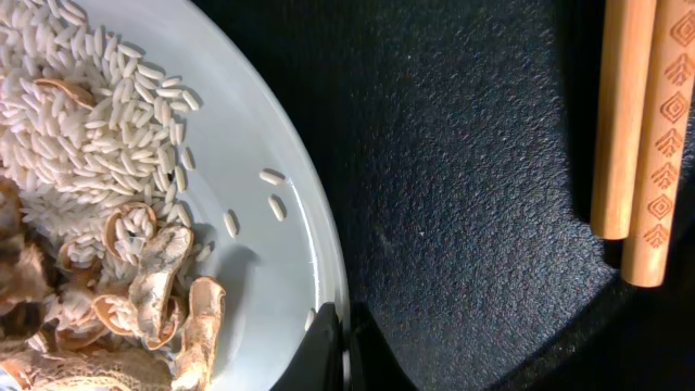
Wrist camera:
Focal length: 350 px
Given the point at (x=634, y=138) and the point at (x=146, y=293), return the one closer to the camera. Format: JSON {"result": "point at (x=634, y=138)"}
If you stretched a string from the plate at (x=254, y=137) straight to the point at (x=559, y=83), how long would it be? (Unit: cm) Format: JSON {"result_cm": 7.6}
What's the straight distance from the point at (x=629, y=294) over to the point at (x=146, y=293)? (Unit: cm) Format: JSON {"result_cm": 13.2}
Is it the case that the point at (x=559, y=83) is closer to the camera than the point at (x=440, y=328)? Format: JSON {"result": true}
Where along the depth axis is the plate at (x=254, y=137), counting from the camera? (Unit: cm) Format: JSON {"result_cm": 9.5}
Using depth, how far is the point at (x=634, y=138) from the point at (x=253, y=101)? (Unit: cm) Format: JSON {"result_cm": 8.7}
Say how far the point at (x=125, y=83) is from the point at (x=440, y=328). (Unit: cm) Format: JSON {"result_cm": 11.1}
